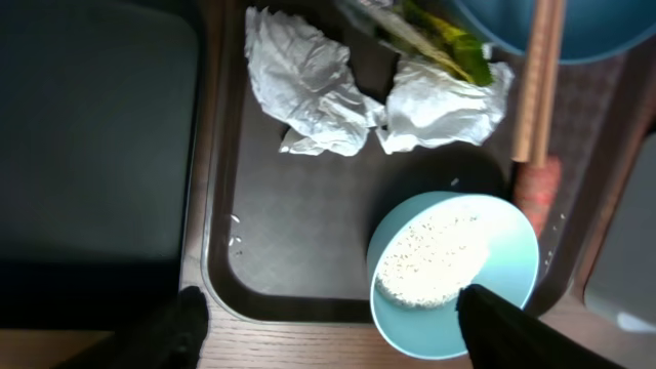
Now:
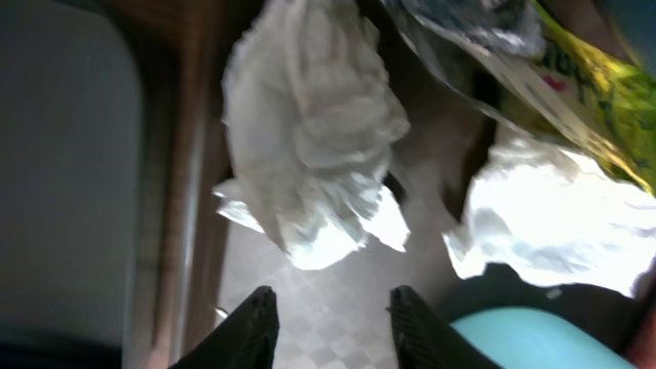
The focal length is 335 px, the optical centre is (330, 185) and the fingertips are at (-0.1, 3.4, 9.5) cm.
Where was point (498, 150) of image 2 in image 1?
[398, 76]
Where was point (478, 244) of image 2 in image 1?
[395, 131]
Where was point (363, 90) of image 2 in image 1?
[315, 46]
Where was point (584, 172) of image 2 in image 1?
[442, 80]
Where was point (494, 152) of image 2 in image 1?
[396, 78]
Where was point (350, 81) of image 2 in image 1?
[307, 46]
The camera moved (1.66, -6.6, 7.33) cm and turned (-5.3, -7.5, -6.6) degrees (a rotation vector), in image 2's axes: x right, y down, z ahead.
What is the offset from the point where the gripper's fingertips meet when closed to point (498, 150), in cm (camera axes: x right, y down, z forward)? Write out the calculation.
Same point in image 1: (398, 76)
Lens distortion: small
Corrected for the turn = (398, 76) rotated by (5.3, 7.5, 6.6) degrees = (464, 47)
Parallax in y = 47 - 150 = -103 px
Pixels from centre = 47 - 185 = -138 px
Depth = (focal length * move down - pixels from centre * move ahead) / parallax = (335 * (-6.6) - (-138) * 7.33) / (-103) = (-2211 - (-1011.54)) / (-103) = -1199.46 / (-103) = 11.6 cm
Right of the camera = (x - centre x) * depth / focal length = (498 - 330) * 11.6 / 335 = 5.8 cm
Down from the camera = (y - centre y) * depth / focal length = (150 - 185) * 11.6 / 335 = -1.2 cm
From the fingertips = (right, down, depth) - fingertips = (5.8, -1.2, 11.6) - (-0.1, 3.4, 9.5) = (5.9, -4.6, 2.1) cm
Would the fingertips close on that exact spot? no
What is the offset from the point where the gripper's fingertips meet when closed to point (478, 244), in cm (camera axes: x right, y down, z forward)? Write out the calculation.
Same point in image 1: (395, 131)
Lens distortion: small
Corrected for the turn = (395, 131) rotated by (5.3, 7.5, 6.6) degrees = (452, 107)
Parallax in y = 107 - 244 = -137 px
Pixels from centre = 107 - 185 = -78 px
Depth = (focal length * move down - pixels from centre * move ahead) / parallax = (335 * (-6.6) - (-78) * 7.33) / (-137) = (-2211 - (-571.74)) / (-137) = -1639.26 / (-137) = 12.0 cm
Right of the camera = (x - centre x) * depth / focal length = (478 - 330) * 12.0 / 335 = 5.3 cm
Down from the camera = (y - centre y) * depth / focal length = (244 - 185) * 12.0 / 335 = 2.1 cm
From the fingertips = (right, down, depth) - fingertips = (5.3, 2.1, 12.0) - (-0.1, 3.4, 9.5) = (5.4, -1.3, 2.5) cm
Would the fingertips close on that exact spot? no
